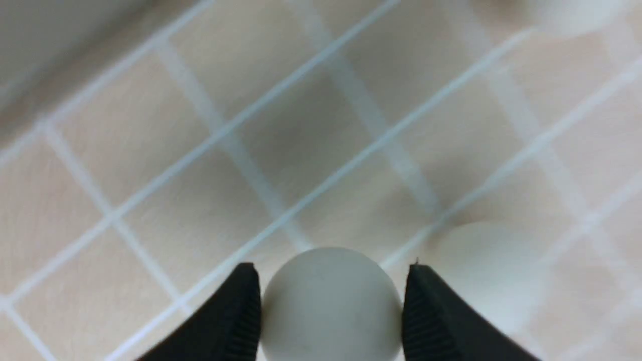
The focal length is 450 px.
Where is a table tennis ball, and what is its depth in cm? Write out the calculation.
Position in the image: (484, 258)
Opposite edges: (453, 230), (538, 306)
Apparent span = √((538 − 453)² + (306 − 230)²) = 114 px
Physical span ≈ 5.1 cm
Distance = focal length × physical span ÷ apparent span = 450 × 5.1 ÷ 114 = 20.1 cm
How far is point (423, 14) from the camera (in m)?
0.192
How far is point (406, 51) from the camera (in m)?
0.191
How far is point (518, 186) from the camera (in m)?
0.198
